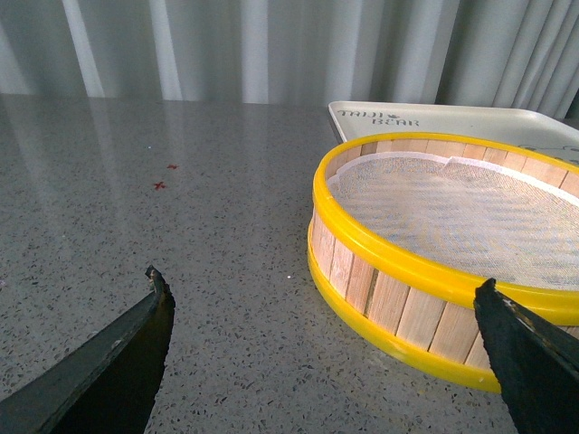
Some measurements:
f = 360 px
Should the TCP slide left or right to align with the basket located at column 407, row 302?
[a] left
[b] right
[b]

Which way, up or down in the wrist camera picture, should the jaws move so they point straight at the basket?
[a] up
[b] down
[b]

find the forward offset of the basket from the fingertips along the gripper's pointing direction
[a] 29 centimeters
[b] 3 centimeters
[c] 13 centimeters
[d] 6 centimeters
[d]

